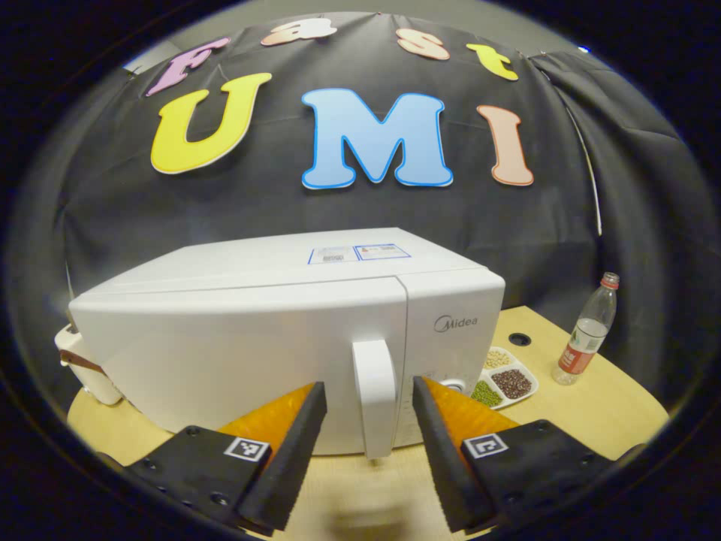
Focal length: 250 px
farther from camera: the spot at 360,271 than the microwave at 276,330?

yes

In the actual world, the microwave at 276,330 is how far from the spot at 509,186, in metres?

0.709 metres

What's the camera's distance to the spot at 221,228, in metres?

0.481 metres

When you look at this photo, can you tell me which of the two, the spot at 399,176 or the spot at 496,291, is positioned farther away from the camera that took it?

the spot at 399,176

